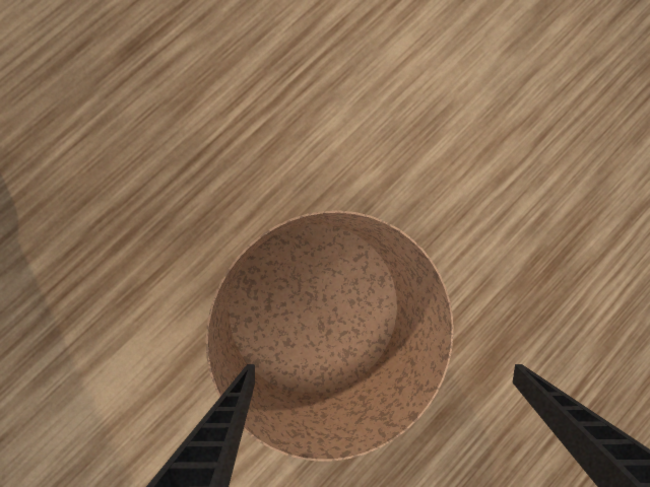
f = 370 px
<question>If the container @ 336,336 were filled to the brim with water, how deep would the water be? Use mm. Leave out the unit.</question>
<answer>67</answer>
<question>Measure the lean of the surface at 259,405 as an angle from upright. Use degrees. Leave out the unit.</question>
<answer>3</answer>
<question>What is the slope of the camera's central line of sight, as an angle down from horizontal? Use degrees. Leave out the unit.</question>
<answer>80</answer>
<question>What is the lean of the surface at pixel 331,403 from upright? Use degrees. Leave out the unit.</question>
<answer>4</answer>
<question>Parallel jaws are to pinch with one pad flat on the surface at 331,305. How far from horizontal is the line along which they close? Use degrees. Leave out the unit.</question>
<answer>90</answer>
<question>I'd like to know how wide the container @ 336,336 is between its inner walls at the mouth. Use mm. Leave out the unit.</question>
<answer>120</answer>
